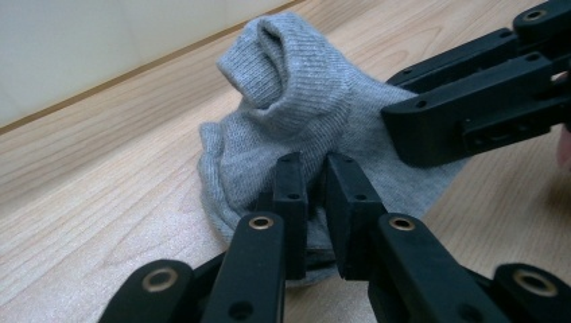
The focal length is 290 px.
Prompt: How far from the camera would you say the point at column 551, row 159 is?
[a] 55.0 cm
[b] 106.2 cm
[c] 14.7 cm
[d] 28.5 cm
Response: c

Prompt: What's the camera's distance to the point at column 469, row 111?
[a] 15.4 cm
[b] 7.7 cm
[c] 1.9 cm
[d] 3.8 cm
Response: b

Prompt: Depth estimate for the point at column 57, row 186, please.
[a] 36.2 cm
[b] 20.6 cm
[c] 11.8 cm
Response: c

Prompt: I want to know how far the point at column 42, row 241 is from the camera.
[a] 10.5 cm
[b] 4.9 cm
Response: a

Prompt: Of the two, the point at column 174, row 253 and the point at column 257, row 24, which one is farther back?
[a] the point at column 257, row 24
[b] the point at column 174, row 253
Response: b

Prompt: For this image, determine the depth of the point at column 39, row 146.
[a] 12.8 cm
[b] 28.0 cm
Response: a

